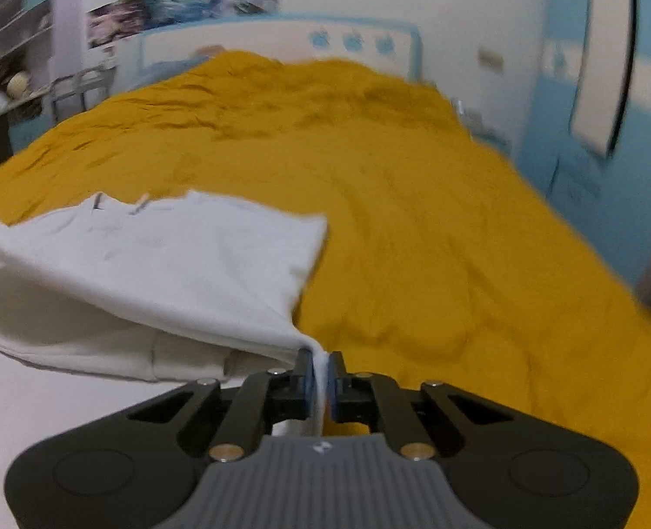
[request] How far from the camera would you say the bedspread at (436, 249) is?
[reply] 305mm
[request] depth of the spot at pixel (437, 131)
[reply] 866mm
[request] I'd like the distance from the camera to the spot at pixel (487, 146).
[reply] 813mm
[request] Please tell me whether the spot at pixel (395, 100) or the spot at pixel (116, 364) is farther from the camera.
[reply] The spot at pixel (395, 100)
